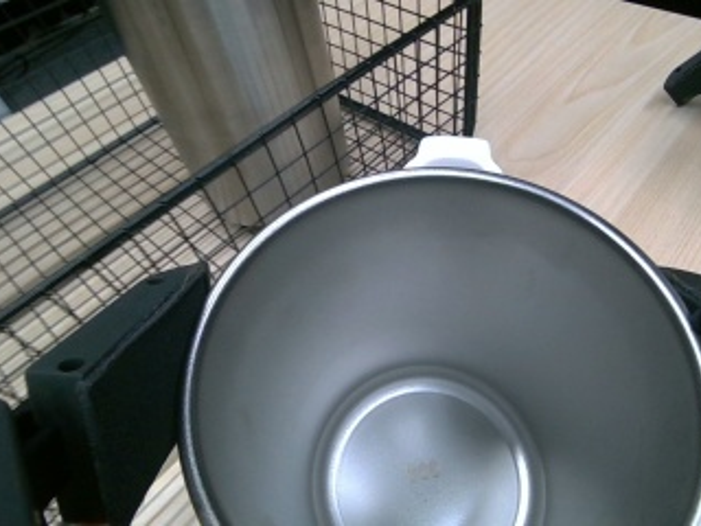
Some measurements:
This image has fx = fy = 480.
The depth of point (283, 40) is 19.7 cm.
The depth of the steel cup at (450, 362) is 10.5 cm.
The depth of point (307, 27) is 20.5 cm.
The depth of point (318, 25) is 21.6 cm.
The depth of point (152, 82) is 20.9 cm.
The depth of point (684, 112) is 28.1 cm.
